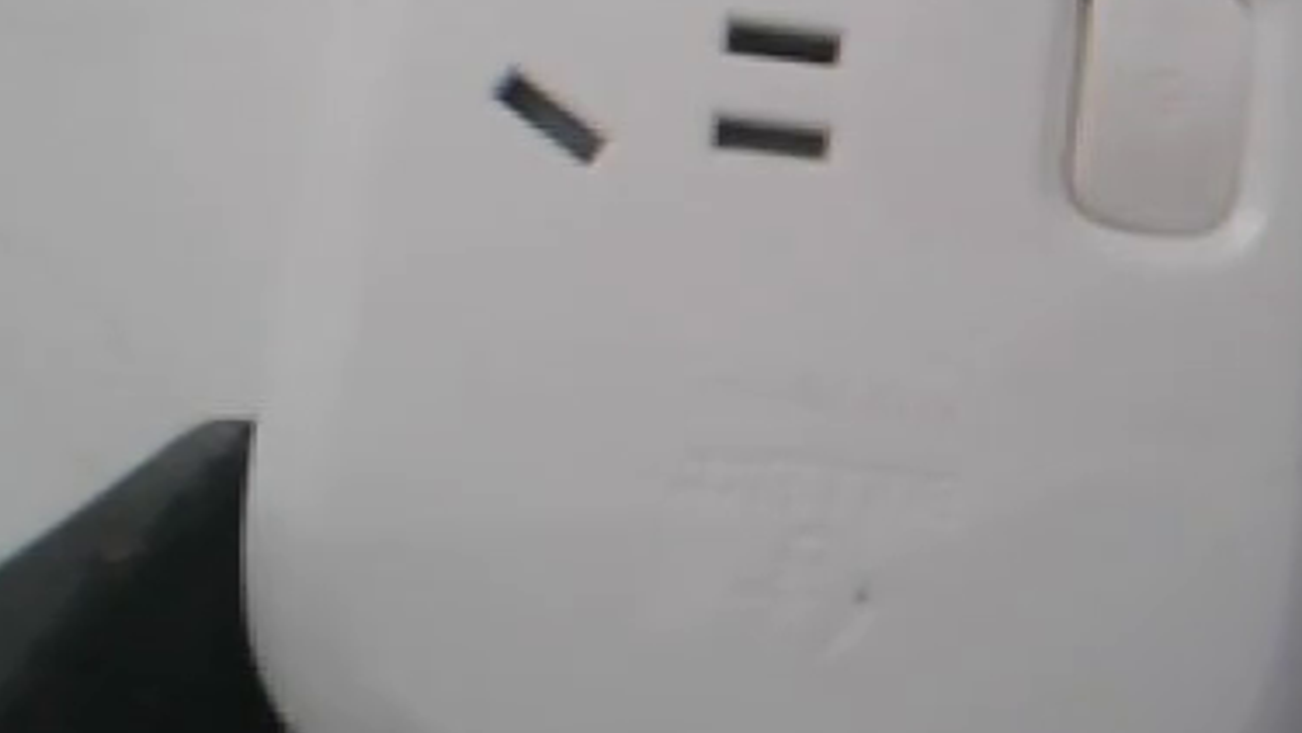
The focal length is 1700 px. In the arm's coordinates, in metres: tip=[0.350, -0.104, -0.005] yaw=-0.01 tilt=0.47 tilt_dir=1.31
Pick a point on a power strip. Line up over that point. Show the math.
Power strip: at (831, 442)
Where the gripper would land: (812, 608)
Offset right in the image ≈ -0.001 m
Offset up in the image ≈ 0.012 m
Image right, in the arm's axes = (cos(yaw), sin(yaw)) = (cos(-0.01), sin(-0.01)) = (1.000, -0.010)
Image up, in the arm's axes = (-sin(yaw), cos(yaw)) = (0.010, 1.000)
Move = offset right × image right + offset up × image up = -0.001 × (1.000, -0.010) + 0.012 × (0.010, 1.000) = (-0.001, 0.012) m
New position = tip + move = (0.350, -0.104) + (-0.001, 0.012) = (0.349, -0.092) m
Distance to move = √((-0.001)² + 0.012²) = 0.012 m
Lined up before the move (within 0.02 m)? 0.012 < 0.02, so yes
